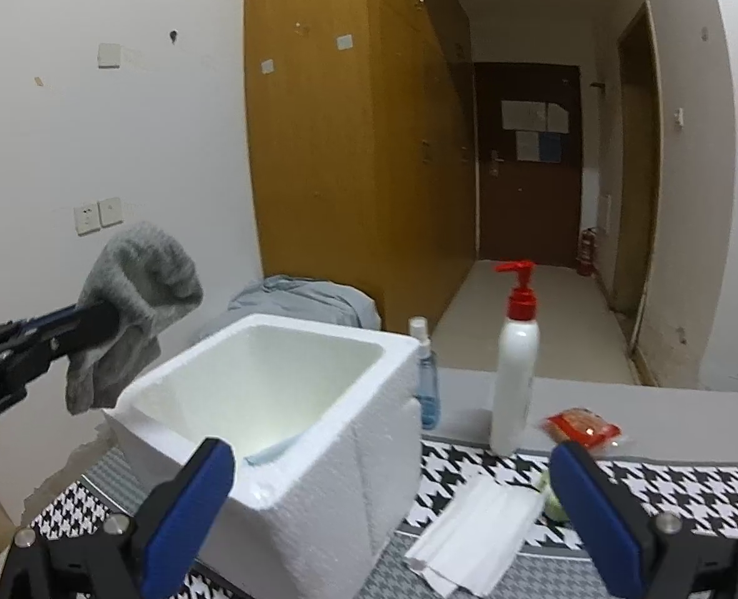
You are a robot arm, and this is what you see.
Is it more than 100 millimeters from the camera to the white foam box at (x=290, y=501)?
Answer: yes
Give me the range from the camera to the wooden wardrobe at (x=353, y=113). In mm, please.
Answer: Looks like 1306 millimeters.
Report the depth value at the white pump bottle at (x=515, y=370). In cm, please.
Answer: About 32.4 centimeters from the camera.
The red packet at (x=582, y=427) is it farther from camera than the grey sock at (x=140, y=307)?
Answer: yes
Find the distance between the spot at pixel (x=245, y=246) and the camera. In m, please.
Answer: It's roughly 1.595 meters from the lens.
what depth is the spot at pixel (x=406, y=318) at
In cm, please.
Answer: 183.6 centimeters or so.
